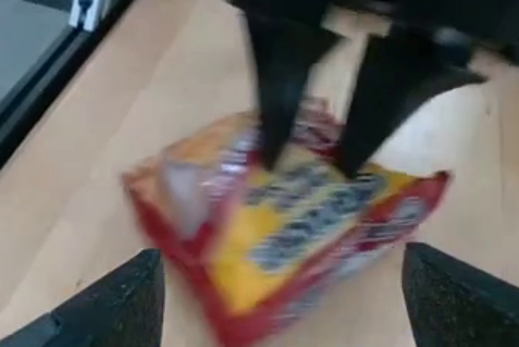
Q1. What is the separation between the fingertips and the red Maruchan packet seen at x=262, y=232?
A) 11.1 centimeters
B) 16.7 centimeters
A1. A

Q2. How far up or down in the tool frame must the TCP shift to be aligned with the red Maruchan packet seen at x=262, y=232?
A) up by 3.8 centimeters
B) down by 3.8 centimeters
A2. B

